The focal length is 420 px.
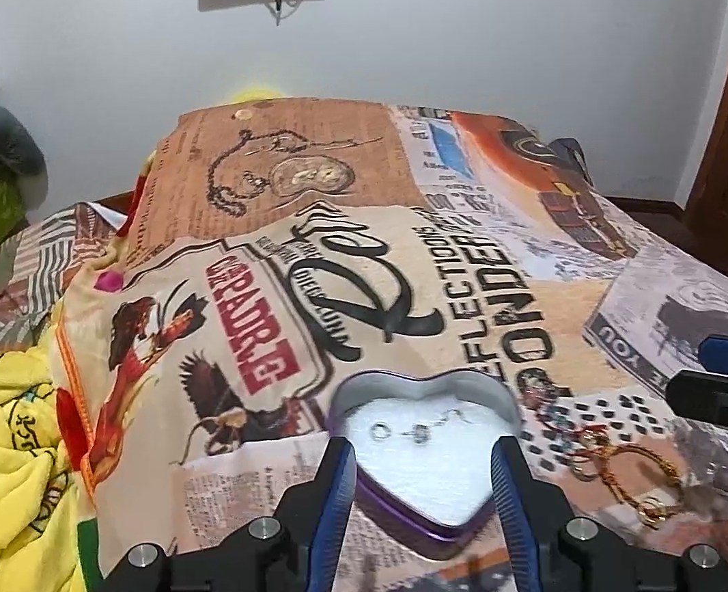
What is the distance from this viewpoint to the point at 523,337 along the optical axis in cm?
29.4

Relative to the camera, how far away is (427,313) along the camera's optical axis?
1.008ft

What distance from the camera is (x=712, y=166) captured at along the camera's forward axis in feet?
4.955

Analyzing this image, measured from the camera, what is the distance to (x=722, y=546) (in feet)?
0.500

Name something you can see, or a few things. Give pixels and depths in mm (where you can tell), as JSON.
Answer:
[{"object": "printed blanket", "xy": [492, 286], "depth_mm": 323}, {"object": "yellow towel", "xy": [7, 464]}, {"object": "purple heart-shaped tin", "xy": [423, 450], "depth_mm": 199}]

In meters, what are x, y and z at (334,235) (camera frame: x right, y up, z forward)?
(-0.027, 0.055, 0.379)

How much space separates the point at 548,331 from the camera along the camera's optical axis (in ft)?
0.974

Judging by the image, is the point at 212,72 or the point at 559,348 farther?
the point at 212,72

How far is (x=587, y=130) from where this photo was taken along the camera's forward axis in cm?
155.9

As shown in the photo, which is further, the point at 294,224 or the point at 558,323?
the point at 294,224

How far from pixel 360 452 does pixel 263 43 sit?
1.415 metres

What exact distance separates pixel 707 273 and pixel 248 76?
1.406 metres

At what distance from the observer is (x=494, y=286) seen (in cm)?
32.3

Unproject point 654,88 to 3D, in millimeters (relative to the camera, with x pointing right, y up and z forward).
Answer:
(1279, 1022, 1426)

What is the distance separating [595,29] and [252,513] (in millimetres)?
1876

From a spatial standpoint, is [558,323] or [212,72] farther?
[212,72]

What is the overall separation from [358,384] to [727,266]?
2170 millimetres

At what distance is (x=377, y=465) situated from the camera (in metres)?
0.193
